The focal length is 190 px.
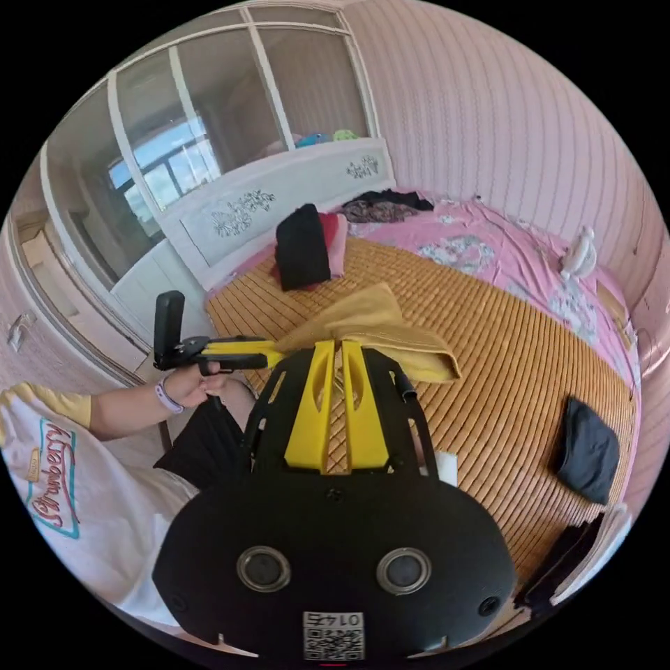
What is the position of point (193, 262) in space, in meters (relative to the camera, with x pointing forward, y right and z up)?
(0.793, -0.723, 0.404)

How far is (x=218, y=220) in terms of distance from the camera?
30.53 inches

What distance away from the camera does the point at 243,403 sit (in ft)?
1.50

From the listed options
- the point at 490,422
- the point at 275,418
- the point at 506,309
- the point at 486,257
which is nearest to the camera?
the point at 275,418

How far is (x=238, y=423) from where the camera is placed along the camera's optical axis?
40.6 cm

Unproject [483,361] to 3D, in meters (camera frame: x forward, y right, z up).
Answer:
(0.391, 0.354, -0.045)

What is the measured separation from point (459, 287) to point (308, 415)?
658 millimetres

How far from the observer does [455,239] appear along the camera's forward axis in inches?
28.65

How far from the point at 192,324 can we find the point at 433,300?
1251 millimetres

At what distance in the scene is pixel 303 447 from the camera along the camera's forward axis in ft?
0.20

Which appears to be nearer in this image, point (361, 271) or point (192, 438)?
point (192, 438)

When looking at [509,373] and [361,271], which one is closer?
[509,373]

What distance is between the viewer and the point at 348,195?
1.15 metres

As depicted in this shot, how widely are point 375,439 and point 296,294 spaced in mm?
667

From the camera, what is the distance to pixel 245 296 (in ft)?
2.51

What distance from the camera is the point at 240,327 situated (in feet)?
2.13

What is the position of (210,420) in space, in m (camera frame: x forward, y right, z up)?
(0.378, -0.291, -0.180)

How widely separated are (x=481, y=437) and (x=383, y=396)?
1.260ft

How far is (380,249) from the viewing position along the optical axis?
75.4cm

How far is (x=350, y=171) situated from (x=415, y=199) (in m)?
0.50

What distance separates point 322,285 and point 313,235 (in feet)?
0.59

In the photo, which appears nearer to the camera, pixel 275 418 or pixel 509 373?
pixel 275 418

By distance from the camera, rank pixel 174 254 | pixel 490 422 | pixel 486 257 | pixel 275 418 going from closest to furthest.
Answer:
pixel 275 418 < pixel 490 422 < pixel 486 257 < pixel 174 254
